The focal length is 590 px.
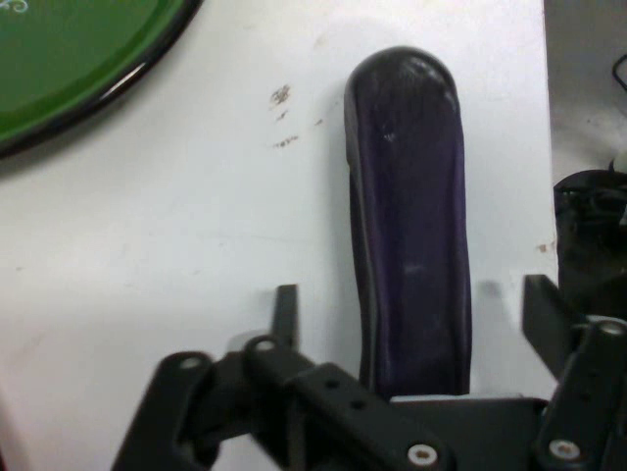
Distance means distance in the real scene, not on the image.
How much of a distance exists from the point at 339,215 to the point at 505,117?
77 millimetres

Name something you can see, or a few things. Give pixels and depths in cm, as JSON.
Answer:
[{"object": "dark purple eggplant", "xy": [411, 215], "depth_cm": 19.6}]

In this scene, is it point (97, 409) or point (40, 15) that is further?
point (40, 15)

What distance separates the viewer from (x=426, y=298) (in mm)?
192

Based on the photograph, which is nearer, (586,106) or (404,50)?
(404,50)

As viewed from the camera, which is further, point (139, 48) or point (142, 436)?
point (139, 48)

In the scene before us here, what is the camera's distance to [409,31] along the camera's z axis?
0.24 m

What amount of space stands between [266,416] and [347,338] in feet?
0.25

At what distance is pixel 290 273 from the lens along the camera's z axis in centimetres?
21.1

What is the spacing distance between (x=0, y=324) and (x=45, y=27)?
0.11 meters

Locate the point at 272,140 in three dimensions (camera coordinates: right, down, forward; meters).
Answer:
(-0.016, -0.036, 0.226)

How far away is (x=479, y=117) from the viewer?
0.23 metres

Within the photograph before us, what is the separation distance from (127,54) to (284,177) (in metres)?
0.07

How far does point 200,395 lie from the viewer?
127mm

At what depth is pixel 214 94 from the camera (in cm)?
23.0

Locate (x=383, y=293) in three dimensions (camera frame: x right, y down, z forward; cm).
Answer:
(2.2, 1.9, 19.1)

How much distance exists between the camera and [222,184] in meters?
0.22

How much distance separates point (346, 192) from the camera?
0.725ft
